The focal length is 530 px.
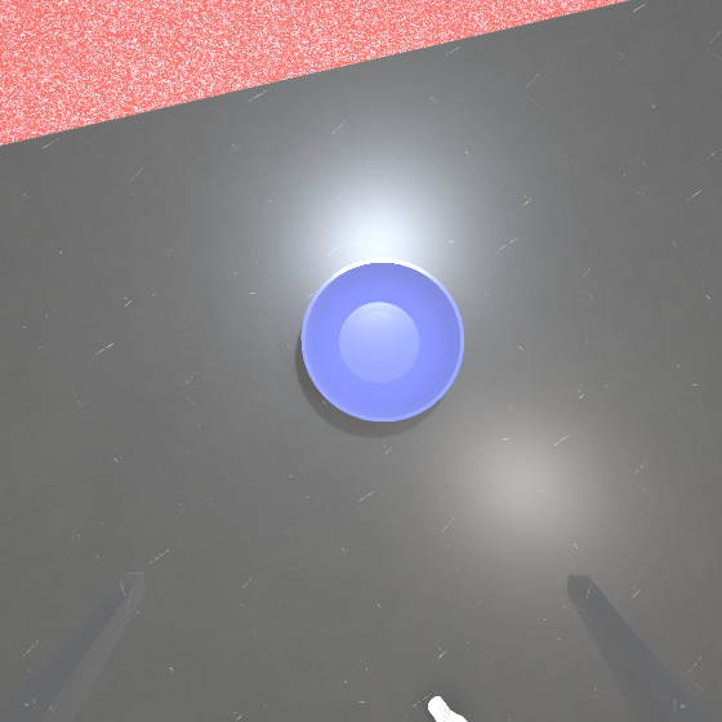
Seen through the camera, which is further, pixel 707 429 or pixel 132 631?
pixel 707 429

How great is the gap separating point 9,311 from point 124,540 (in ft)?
0.678

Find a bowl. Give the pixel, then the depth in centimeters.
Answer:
(382, 339), 43.9 centimeters

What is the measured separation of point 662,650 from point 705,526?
4.40 inches

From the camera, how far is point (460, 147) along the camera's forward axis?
0.453 m

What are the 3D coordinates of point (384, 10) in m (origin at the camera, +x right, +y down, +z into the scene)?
(0.055, -0.804, 1.212)

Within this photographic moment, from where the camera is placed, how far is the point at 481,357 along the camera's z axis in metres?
0.448

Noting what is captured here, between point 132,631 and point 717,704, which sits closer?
point 132,631

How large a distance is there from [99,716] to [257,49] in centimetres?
125.2

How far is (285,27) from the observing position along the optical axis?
3.925 ft

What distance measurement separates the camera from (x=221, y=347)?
434 millimetres

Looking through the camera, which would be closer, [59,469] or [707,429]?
[59,469]

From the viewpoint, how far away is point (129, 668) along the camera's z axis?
0.422 meters

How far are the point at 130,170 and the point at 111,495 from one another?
0.872 ft

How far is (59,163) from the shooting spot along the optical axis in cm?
43.1

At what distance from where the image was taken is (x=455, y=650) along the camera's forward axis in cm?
43.8

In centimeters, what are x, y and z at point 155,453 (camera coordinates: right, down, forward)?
(-16.7, 7.5, 42.8)

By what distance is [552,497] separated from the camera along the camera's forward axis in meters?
0.448
